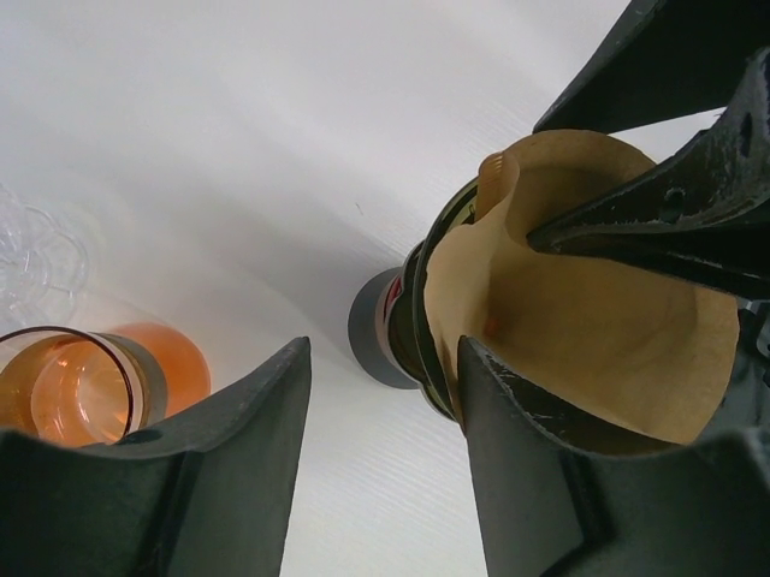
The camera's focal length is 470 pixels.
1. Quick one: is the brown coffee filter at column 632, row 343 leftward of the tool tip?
no
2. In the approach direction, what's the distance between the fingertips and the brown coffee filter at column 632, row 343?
0.5 inches
